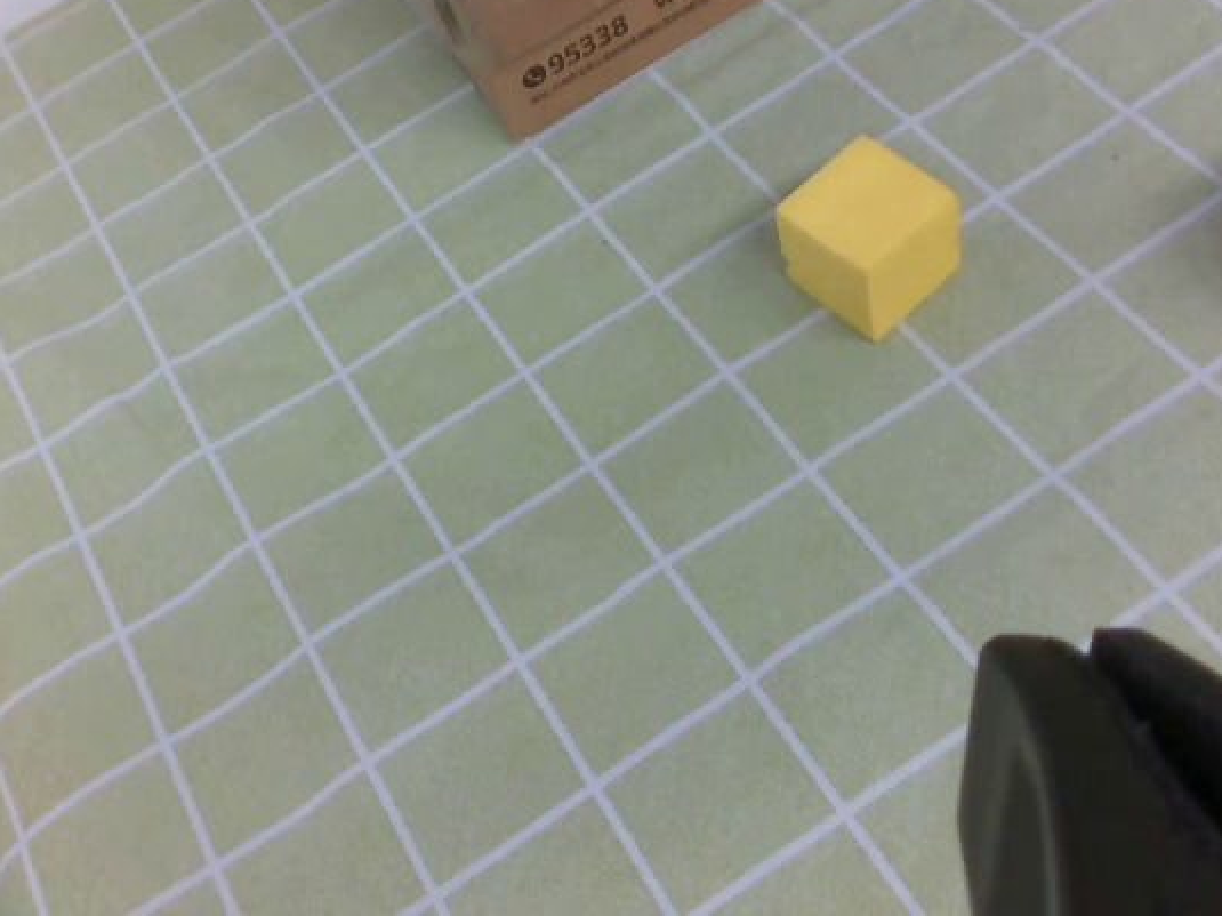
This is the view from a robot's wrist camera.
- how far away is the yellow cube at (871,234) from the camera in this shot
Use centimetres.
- 38.0 cm
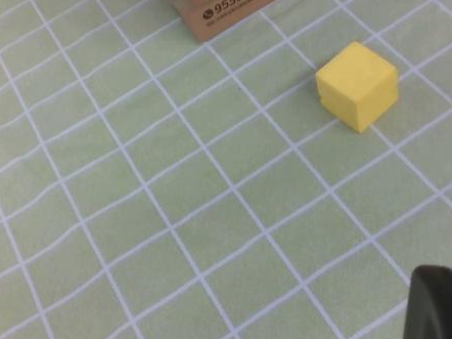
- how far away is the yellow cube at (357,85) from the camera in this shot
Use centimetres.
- 38.1 cm
